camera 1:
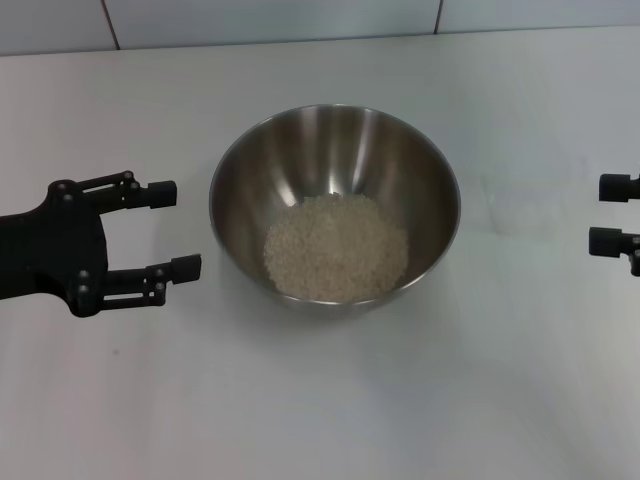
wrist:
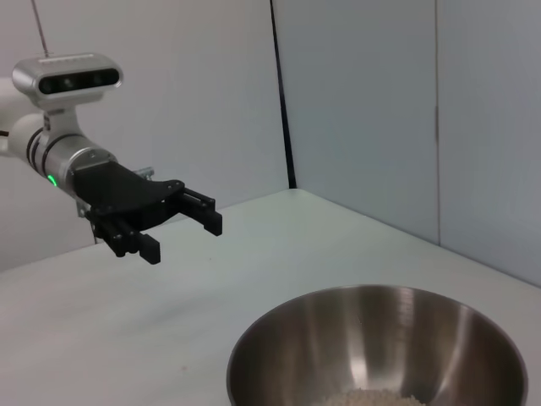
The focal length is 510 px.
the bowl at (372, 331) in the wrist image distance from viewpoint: 49 cm
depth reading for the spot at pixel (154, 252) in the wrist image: 44 cm
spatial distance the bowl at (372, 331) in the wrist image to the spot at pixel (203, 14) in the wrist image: 64 cm
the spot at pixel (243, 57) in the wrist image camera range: 95 cm
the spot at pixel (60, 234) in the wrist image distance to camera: 88 cm
